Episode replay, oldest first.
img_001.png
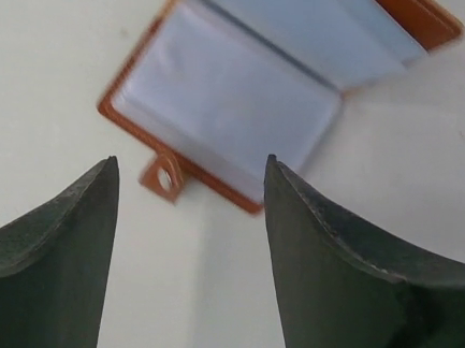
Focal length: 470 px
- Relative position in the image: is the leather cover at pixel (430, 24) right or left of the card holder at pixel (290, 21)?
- right
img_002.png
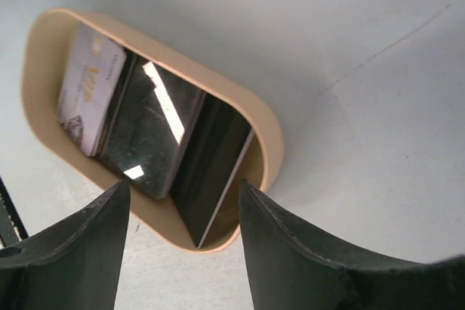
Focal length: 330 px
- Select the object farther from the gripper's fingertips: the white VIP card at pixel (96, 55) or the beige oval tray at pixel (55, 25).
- the beige oval tray
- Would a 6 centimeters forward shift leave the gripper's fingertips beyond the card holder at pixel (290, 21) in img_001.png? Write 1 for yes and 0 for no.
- 0
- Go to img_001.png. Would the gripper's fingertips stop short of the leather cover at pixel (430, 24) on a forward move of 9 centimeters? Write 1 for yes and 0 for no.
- 0
